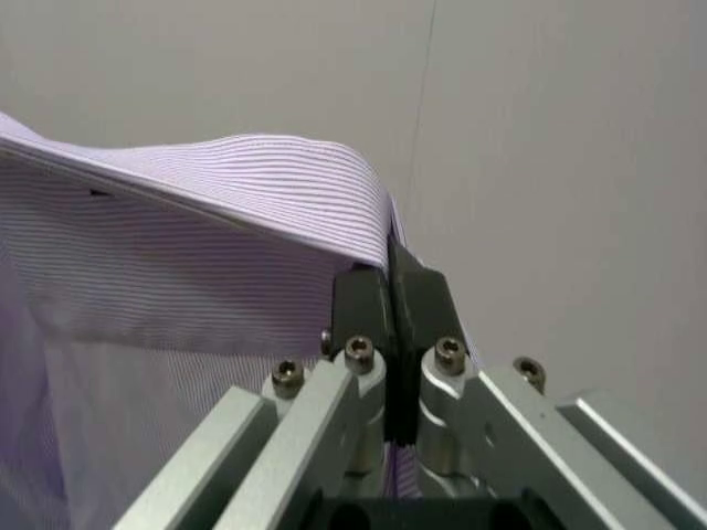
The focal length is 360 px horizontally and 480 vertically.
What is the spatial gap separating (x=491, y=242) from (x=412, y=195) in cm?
13.1

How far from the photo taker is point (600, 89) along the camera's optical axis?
43.4 cm

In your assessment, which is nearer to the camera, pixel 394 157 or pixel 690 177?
pixel 690 177

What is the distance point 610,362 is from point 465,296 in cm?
19.6

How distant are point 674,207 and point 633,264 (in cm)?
6.3

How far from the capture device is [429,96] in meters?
0.519

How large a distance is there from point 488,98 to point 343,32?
0.730 feet

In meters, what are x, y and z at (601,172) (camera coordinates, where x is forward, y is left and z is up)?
(0.445, -0.318, 0.089)

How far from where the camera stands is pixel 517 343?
52.3 centimetres

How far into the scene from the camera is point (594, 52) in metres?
0.432

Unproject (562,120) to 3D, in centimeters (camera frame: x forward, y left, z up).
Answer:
(45.8, -27.7, 14.2)

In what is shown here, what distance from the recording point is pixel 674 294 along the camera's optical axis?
424 millimetres

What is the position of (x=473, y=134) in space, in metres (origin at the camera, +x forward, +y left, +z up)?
(0.514, -0.180, 0.144)

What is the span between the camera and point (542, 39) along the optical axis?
45.6 cm

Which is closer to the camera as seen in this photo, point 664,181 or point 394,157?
point 664,181

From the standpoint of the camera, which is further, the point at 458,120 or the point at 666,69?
the point at 458,120

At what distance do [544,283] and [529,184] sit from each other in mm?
104

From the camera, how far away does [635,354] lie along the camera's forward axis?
451 mm

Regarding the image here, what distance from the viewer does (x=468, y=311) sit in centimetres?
55.4

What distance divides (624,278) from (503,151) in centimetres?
19.5

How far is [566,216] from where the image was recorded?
1.543ft
